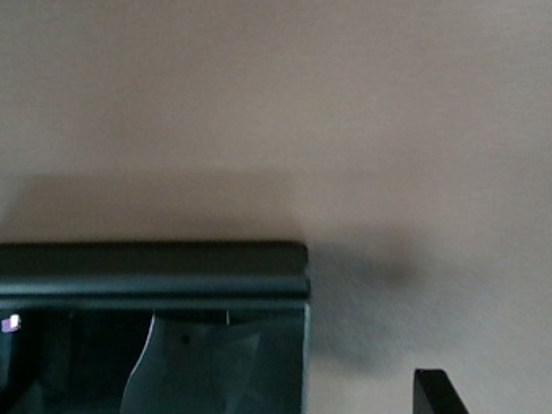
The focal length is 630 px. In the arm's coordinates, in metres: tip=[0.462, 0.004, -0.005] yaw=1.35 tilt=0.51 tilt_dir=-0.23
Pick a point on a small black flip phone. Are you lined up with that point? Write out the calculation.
Small black flip phone: pixel (144, 374)
Going straight down, the gripper lands at: (231, 383)
Gap right in the picture ≈ -0.018 m
Gap up in the picture ≈ 0.021 m
Picture right, in the arm's axes = (cos(yaw), sin(yaw)) = (cos(1.35), sin(1.35)) = (0.219, 0.976)
Picture up, in the arm's axes = (-sin(yaw), cos(yaw)) = (-0.976, 0.219)
Move = gap right · picture right + gap up · picture up = -0.018 · (0.219, 0.976) + 0.021 · (-0.976, 0.219) = (-0.024, -0.013) m
Goal = tip + move = (0.462, 0.004) + (-0.024, -0.013) = (0.438, -0.009) m
Length of the move = √((-0.024)² + (-0.013)²) = 0.027 m
Lined up (within 0.02 m)? 0.027 ≥ 0.02, so no
